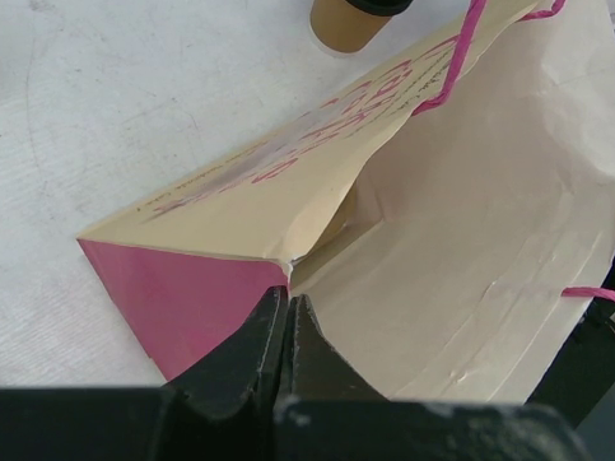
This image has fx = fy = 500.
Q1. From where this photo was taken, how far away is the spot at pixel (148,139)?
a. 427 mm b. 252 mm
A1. a.

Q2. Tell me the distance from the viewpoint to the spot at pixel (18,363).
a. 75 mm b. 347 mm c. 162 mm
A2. b.

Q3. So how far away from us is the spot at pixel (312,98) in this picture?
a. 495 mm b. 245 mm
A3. a.

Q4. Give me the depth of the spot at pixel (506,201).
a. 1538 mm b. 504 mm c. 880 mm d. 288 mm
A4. d.

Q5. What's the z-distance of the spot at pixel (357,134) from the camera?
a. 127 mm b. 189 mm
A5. b.

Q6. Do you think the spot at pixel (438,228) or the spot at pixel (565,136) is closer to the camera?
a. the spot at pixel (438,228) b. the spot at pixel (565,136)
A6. b.

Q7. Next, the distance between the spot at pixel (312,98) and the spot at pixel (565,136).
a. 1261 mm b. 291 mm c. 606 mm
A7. b.

